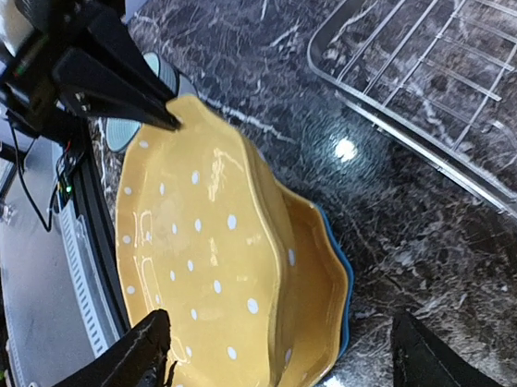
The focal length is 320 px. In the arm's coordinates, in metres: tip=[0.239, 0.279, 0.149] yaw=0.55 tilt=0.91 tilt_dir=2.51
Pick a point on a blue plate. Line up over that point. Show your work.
Blue plate: pixel (345, 336)
Where the gripper would land: (366, 305)
Gap right in the picture ≈ -0.008 m
Gap up in the picture ≈ -0.019 m
Picture right, in the arm's axes = (cos(yaw), sin(yaw)) = (cos(0.55), sin(0.55)) = (0.853, 0.523)
Picture up, in the arm's axes = (-sin(yaw), cos(yaw)) = (-0.523, 0.853)
Move = gap right × picture right + gap up × picture up = -0.008 × (0.853, 0.523) + (-0.019) × (-0.523, 0.853) = (0.003, -0.020) m
Target = tip + move = (0.239, 0.279) + (0.003, -0.020) = (0.242, 0.259) m
Length of the move = √(0.003² + (-0.020)²) = 0.02022 m
Already lined up (within 0.02 m)? 0.02022 ≥ 0.02, so no
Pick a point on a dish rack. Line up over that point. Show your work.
Dish rack: pixel (453, 47)
Where the gripper would land: (366, 305)
Gap right in the picture ≈ 0.104 m
Gap up in the picture ≈ 0.205 m
Picture right, in the arm's axes = (cos(yaw), sin(yaw)) = (cos(0.55), sin(0.55)) = (0.853, 0.523)
Picture up, in the arm's axes = (-sin(yaw), cos(yaw)) = (-0.523, 0.853)
Move = gap right × picture right + gap up × picture up = 0.104 × (0.853, 0.523) + 0.205 × (-0.523, 0.853) = (-0.019, 0.229) m
Target = tip + move = (0.239, 0.279) + (-0.019, 0.229) = (0.220, 0.508) m
Length of the move = √((-0.019)² + 0.229²) = 0.230 m
Already lined up (within 0.02 m)? 0.230 ≥ 0.02, so no
